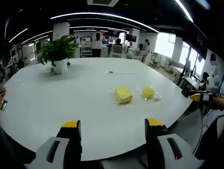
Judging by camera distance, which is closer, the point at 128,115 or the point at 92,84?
the point at 128,115

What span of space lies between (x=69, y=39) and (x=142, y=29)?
709.8 centimetres

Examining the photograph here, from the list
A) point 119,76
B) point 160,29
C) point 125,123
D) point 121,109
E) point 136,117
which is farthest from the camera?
point 160,29

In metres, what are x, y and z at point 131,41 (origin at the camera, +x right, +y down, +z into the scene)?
(1.015, -2.204, 3.404)

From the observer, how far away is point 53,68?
0.533m

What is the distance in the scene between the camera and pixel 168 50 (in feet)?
12.616

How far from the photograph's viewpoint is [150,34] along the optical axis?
187.81 inches

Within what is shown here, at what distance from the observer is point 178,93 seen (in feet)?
1.710

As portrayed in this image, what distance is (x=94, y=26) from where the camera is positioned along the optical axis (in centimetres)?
497.6

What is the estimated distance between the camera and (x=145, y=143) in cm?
20.5

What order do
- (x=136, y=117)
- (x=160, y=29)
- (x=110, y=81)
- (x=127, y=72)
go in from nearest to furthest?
(x=136, y=117)
(x=110, y=81)
(x=127, y=72)
(x=160, y=29)

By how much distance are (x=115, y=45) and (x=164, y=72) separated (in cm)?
322.3

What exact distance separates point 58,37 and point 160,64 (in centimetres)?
704.8

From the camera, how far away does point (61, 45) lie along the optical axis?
17.60 inches

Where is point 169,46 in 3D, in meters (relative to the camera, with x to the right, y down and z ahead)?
(3.874, -2.578, 3.642)

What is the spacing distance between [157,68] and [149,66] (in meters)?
0.518

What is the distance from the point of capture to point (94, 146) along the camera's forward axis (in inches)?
7.49

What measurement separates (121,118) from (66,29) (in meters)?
6.103

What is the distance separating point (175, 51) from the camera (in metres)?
3.368

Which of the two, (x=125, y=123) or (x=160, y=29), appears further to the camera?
(x=160, y=29)

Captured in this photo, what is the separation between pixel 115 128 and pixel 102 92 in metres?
0.228

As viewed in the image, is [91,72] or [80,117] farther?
[91,72]

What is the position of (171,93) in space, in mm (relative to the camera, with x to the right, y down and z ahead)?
(493, 78, 503)
